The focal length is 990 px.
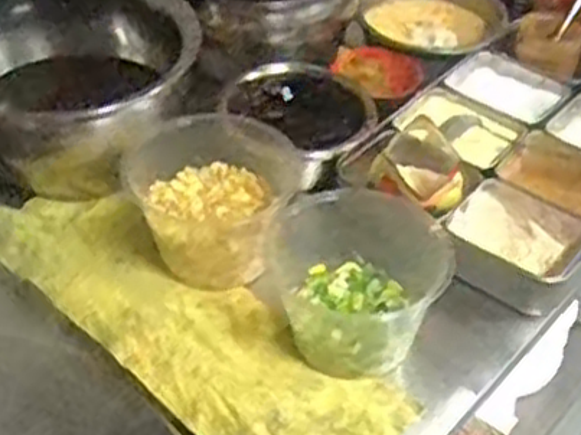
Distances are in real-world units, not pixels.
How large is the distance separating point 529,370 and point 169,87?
797 millimetres

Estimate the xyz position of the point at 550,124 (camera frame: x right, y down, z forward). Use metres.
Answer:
(0.317, -0.114, 1.194)

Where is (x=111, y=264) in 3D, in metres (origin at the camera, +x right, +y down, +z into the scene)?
(-0.181, 0.049, 1.030)

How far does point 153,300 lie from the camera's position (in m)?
0.986

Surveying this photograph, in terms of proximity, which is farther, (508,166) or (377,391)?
(508,166)

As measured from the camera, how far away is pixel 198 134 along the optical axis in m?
1.055

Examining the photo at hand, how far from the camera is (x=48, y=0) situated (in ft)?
3.754

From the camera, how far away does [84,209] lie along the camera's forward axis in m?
1.102

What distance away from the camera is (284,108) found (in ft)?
3.919

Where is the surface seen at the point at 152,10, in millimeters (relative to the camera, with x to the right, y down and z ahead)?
(-154, -232, 1160)

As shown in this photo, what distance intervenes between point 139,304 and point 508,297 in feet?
1.186

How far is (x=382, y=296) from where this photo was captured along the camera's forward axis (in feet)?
3.085

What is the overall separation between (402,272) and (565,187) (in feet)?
0.711

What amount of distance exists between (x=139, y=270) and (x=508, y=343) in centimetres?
38.0

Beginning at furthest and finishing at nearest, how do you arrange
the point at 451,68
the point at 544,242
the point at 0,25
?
the point at 451,68 > the point at 0,25 > the point at 544,242

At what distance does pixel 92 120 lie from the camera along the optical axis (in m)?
1.058

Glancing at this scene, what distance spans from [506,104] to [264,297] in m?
0.450

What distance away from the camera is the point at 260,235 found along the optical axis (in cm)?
96.7

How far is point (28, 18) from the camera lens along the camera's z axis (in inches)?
44.96

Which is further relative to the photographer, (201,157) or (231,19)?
(231,19)

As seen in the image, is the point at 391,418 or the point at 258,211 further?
the point at 258,211

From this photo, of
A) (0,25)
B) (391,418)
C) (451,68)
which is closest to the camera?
(391,418)

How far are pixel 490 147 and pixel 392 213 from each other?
0.705 ft
